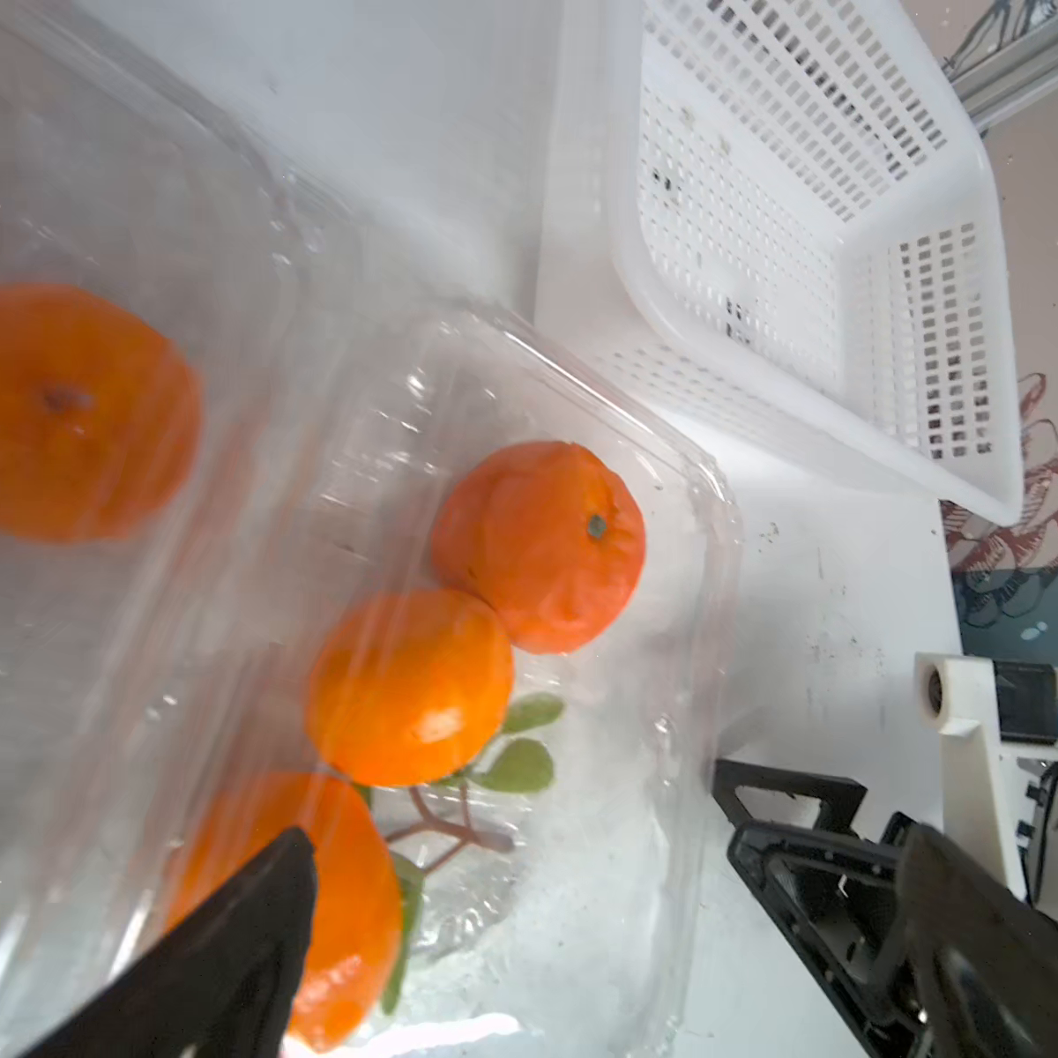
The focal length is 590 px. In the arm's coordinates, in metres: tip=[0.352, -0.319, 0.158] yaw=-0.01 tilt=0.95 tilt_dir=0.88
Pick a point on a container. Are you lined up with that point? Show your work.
Container: pixel (22, 703)
Where the gripper would land if it went straight down: (373, 766)
Error right in the picture ~ -0.077 m
Error up in the picture ~ 0.017 m
Picture right, in the arm's axes = (cos(yaw), sin(yaw)) = (cos(-0.01), sin(-0.01)) = (1.000, -0.010)
Picture up, in the arm's axes = (-sin(yaw), cos(yaw)) = (0.010, 1.000)
Move = error right * picture right + error up * picture up = -0.077 * (1.000, -0.010) + 0.017 * (0.010, 1.000) = (-0.077, 0.018) m
Goal = tip + move = (0.352, -0.319) + (-0.077, 0.018) = (0.275, -0.301) m
Distance to move = sqrt((-0.077)**2 + 0.018**2) = 0.079 m
Lined up (within 0.02 m)? 0.079 >= 0.02, so no
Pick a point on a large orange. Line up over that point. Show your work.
Large orange: pixel (540, 519)
Where the gripper would land if it went straight down: (373, 766)
Error right in the picture ~ 0.044 m
Error up in the picture ~ 0.070 m
Picture right, in the arm's axes = (cos(yaw), sin(yaw)) = (cos(-0.01), sin(-0.01)) = (1.000, -0.010)
Picture up, in the arm's axes = (-sin(yaw), cos(yaw)) = (0.010, 1.000)
Move = error right * picture right + error up * picture up = 0.044 * (1.000, -0.010) + 0.070 * (0.010, 1.000) = (0.045, 0.070) m
Goal = tip + move = (0.352, -0.319) + (0.045, 0.070) = (0.397, -0.249) m
Distance to move = sqrt(0.045**2 + 0.070**2) = 0.083 m
Lined up before moving (within 0.02 m)? 0.083 >= 0.02, so no
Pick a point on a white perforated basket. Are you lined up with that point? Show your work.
White perforated basket: pixel (775, 262)
Where the gripper would land if it went straight down: (373, 766)
Error right in the picture ~ 0.268 m
Error up in the picture ~ 0.283 m
Picture right, in the arm's axes = (cos(yaw), sin(yaw)) = (cos(-0.01), sin(-0.01)) = (1.000, -0.010)
Picture up, in the arm's axes = (-sin(yaw), cos(yaw)) = (0.010, 1.000)
Move = error right * picture right + error up * picture up = 0.268 * (1.000, -0.010) + 0.283 * (0.010, 1.000) = (0.271, 0.280) m
Goal = tip + move = (0.352, -0.319) + (0.271, 0.280) = (0.623, -0.039) m
Distance to move = sqrt(0.271**2 + 0.280**2) = 0.390 m
Lined up (within 0.02 m)? 0.390 >= 0.02, so no
